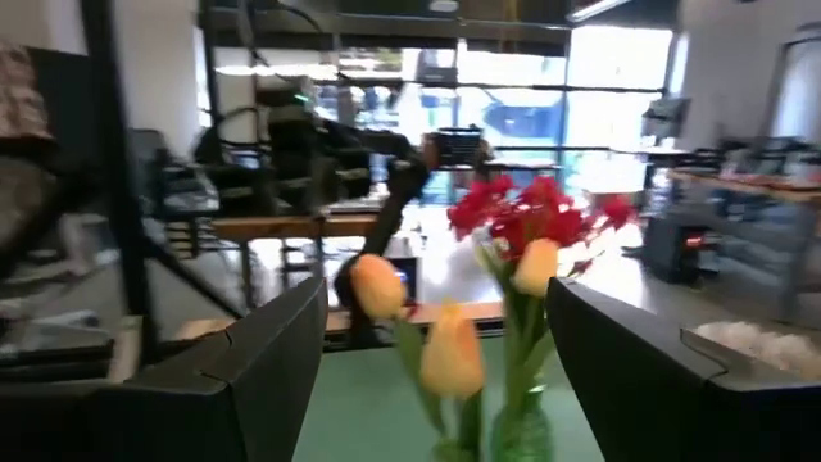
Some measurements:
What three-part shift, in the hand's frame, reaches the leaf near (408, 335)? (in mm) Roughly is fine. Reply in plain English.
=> The move is 12 mm to the left, 128 mm down and 166 mm forward.
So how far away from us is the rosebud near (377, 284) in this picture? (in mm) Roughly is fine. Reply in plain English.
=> Roughly 293 mm from the viewpoint.
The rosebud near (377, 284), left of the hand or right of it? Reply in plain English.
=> Left, no doubt.
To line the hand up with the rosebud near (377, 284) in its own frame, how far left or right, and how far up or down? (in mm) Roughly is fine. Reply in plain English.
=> The alignment correction needed for the rosebud near (377, 284) in the tool frame is 33 mm to the left and 84 mm down.
